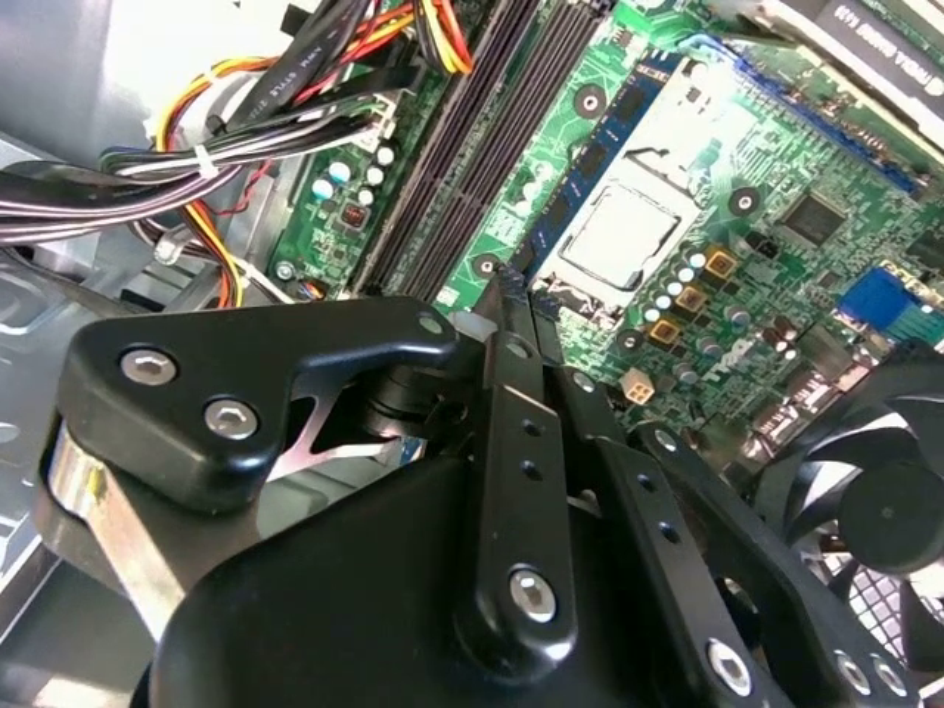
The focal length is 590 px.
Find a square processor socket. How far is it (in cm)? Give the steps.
Position in the image: (634, 220)
Edge pixels: (584, 292), (662, 178)
Span in the image = √((662 - 584)² + (292 - 178)²) = 138 px
True span ≈ 5.3 cm
Distance from the camera = focal length × true span / span in the image = 590 × 5.3 / 138 = 22.7 cm
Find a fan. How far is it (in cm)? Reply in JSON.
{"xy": [876, 512], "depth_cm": 19.0}
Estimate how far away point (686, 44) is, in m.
0.186
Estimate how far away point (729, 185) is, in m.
0.226
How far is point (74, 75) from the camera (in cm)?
22.3
